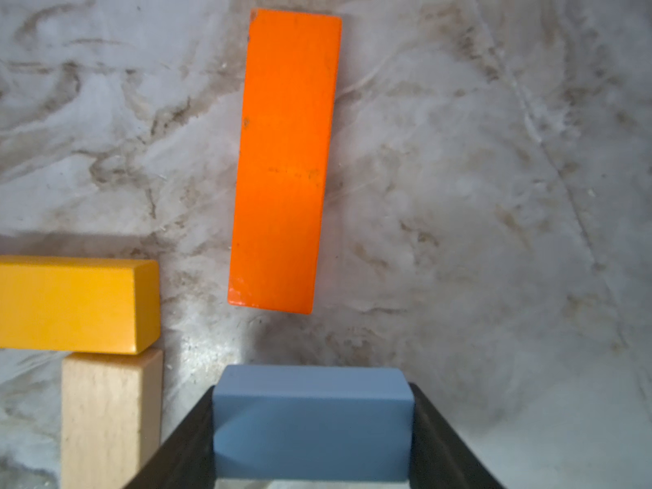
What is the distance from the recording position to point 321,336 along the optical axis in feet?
0.352

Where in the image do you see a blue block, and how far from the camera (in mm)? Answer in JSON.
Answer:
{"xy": [312, 419], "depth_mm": 81}

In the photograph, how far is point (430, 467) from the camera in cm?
7.4

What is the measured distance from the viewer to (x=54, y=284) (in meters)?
0.089

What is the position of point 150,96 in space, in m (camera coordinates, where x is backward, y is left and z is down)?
(-0.098, 0.065, -0.051)

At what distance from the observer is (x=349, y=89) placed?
0.325ft

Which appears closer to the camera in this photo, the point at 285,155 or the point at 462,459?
the point at 462,459

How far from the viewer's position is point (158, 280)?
103 mm

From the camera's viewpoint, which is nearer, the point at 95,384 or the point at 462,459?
the point at 462,459

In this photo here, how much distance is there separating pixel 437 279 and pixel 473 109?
0.059 metres

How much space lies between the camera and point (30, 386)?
0.353 feet

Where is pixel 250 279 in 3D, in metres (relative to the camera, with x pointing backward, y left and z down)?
(-0.090, 0.025, 0.011)

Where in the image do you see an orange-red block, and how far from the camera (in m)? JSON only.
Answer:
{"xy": [283, 161], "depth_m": 0.087}

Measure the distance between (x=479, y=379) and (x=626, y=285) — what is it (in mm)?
62

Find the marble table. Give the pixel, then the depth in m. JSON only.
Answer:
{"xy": [520, 212], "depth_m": 0.104}

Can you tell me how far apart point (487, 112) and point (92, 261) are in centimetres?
14.9

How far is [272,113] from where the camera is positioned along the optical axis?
86mm

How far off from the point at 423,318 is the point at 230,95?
10.6 centimetres

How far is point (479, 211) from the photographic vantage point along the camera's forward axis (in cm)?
10.4

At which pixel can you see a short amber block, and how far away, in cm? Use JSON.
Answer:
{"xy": [55, 305], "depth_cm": 8.9}

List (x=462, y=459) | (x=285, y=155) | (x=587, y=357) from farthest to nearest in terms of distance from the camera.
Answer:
(x=587, y=357) → (x=285, y=155) → (x=462, y=459)
